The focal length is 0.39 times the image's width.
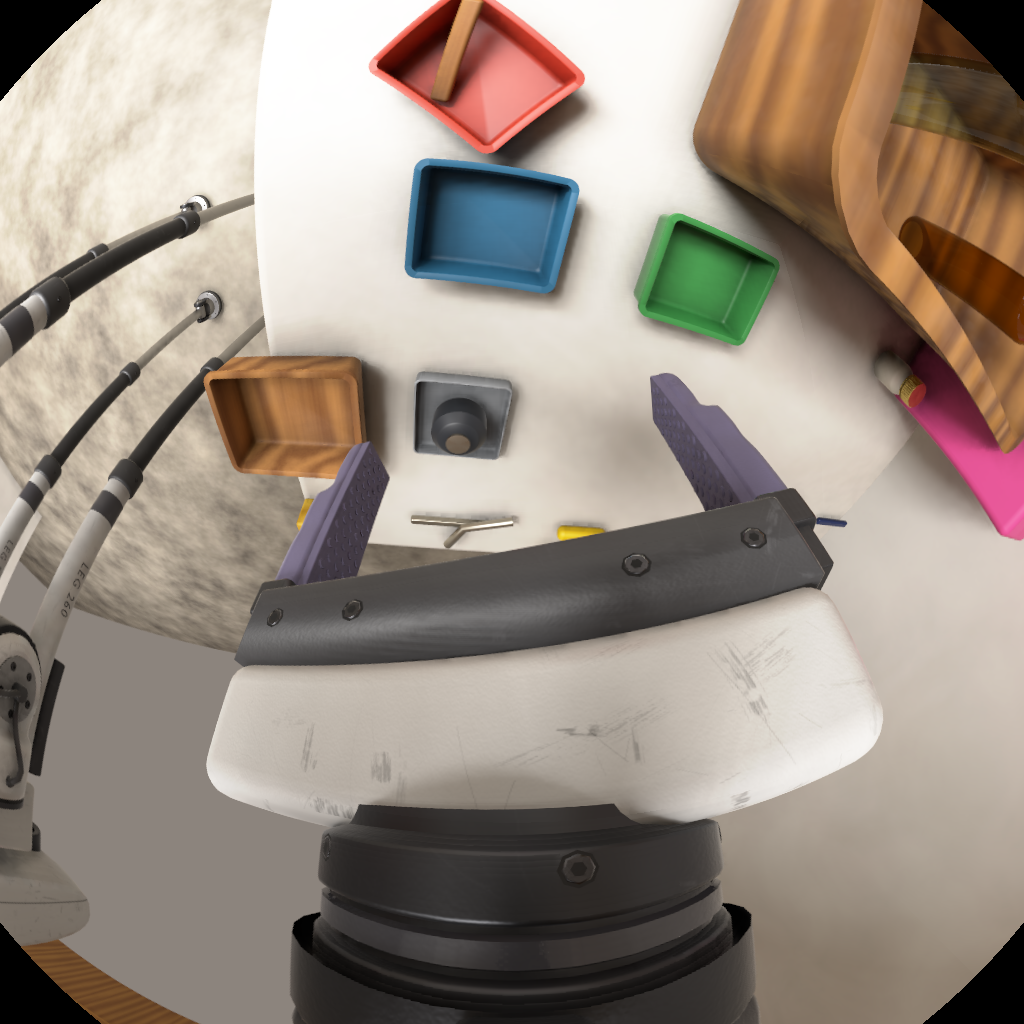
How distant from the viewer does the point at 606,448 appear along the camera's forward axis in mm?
432

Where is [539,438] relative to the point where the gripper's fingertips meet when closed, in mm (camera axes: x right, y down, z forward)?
(30, -46, 268)

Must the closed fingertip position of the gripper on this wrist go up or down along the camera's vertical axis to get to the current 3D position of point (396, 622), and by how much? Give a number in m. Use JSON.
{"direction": "down", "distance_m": 0.051}

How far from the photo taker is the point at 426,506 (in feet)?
1.609

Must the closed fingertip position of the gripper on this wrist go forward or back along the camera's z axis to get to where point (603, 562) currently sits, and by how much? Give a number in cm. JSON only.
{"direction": "back", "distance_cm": 8.7}

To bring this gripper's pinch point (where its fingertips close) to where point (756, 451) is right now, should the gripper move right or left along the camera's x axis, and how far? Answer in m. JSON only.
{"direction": "right", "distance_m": 0.065}

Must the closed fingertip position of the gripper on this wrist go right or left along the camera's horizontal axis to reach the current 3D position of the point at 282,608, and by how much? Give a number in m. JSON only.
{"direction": "left", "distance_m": 0.048}

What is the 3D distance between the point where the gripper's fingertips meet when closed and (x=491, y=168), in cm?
19.4

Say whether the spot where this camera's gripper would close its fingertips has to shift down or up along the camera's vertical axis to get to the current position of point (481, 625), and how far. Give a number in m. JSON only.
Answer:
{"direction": "down", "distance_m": 0.050}

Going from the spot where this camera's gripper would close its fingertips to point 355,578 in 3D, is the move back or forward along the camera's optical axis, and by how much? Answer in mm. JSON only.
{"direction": "back", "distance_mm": 76}

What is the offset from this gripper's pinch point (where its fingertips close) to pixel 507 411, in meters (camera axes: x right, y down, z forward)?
(-0.004, -0.062, 0.217)

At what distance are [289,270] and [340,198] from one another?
3.02 inches

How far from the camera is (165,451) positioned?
4.101ft

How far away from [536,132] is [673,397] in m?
0.245

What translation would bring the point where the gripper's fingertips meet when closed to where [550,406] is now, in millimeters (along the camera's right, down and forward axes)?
(39, -73, 236)

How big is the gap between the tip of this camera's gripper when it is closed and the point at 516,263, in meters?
0.204

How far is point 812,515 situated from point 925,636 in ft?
2.663

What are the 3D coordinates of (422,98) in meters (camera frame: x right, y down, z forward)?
(-0.056, -0.257, 0.144)

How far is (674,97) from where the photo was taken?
156 mm

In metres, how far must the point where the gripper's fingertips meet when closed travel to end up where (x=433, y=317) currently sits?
0.216
